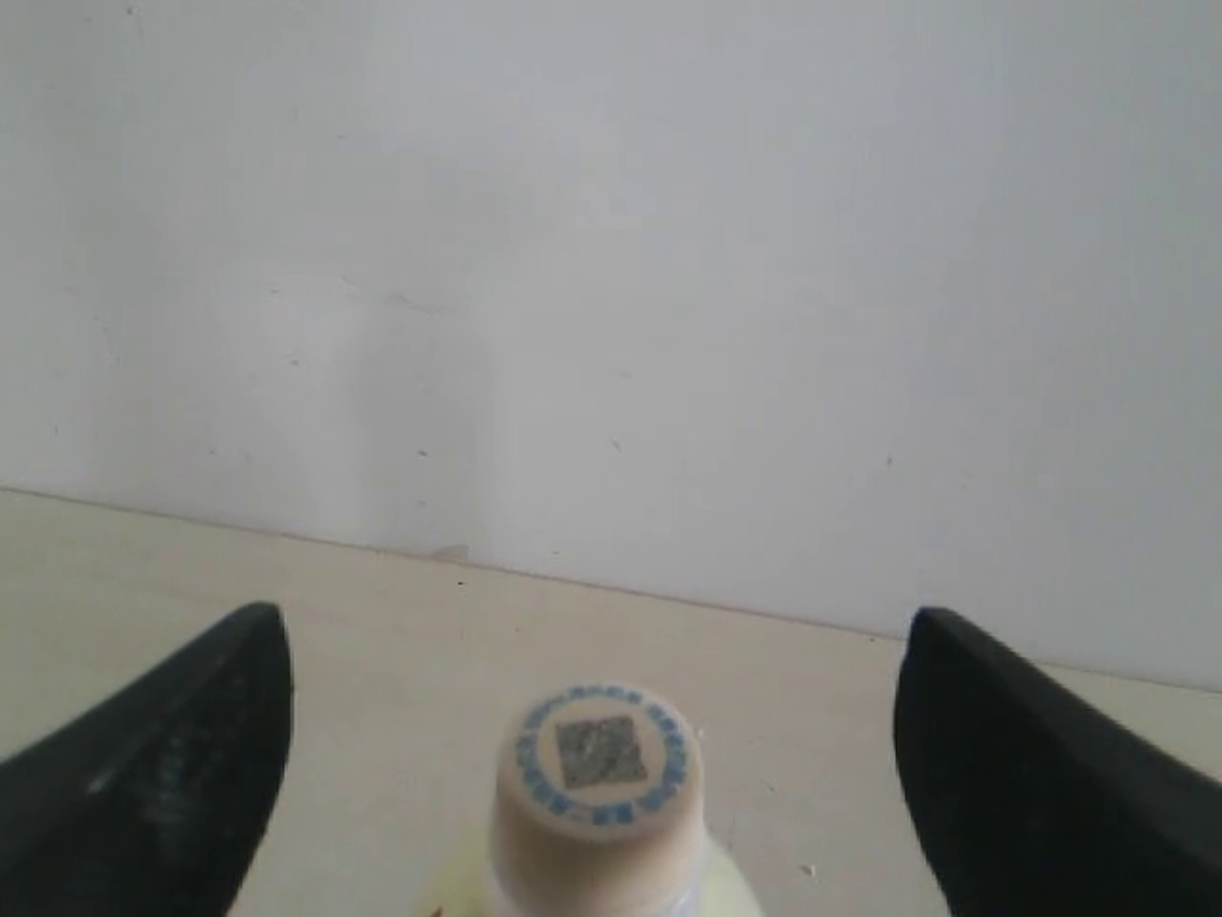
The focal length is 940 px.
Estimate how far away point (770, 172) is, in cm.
36.9
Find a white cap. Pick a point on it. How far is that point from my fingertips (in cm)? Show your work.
Where the fingertips would meet: at (604, 670), depth ≈ 12.0 cm
White cap: at (600, 835), depth ≈ 12.3 cm
Ahead = object depth - fingertip depth = 12.3 - 12.0 = 0.3 cm
Right of the fingertips ≈ 0.0 cm
Down from the fingertips ≈ 2.2 cm
Straight-line distance = √(ahead² + right² + down²) = √(0.3² + 0.0² + 2.2²) = 2.2 cm
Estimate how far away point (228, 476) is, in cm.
51.0
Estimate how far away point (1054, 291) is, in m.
0.367
